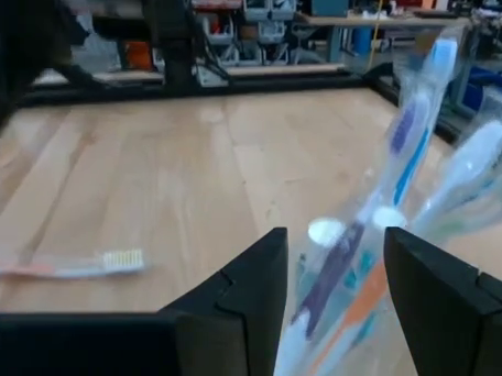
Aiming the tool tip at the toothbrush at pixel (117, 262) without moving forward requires six inches to the left and four inches down.
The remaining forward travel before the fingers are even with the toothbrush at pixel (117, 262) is six inches.
